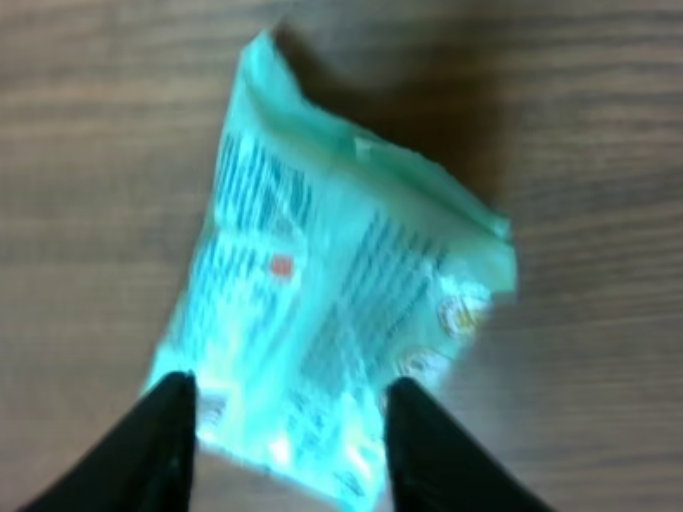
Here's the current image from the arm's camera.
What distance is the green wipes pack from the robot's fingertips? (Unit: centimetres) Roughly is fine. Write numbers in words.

Three centimetres.

